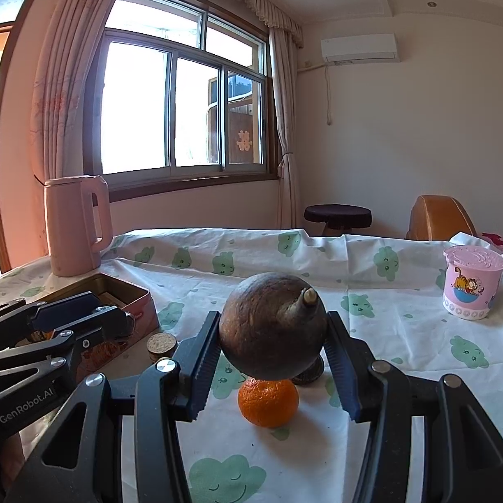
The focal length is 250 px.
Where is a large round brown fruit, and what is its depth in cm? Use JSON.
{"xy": [273, 321], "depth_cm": 9.1}
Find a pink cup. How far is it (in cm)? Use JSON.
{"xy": [474, 270], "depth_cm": 24.7}
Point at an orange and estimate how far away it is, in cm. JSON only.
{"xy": [267, 403], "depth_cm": 15.6}
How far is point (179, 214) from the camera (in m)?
1.566
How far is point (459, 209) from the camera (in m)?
1.088
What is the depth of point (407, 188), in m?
2.099
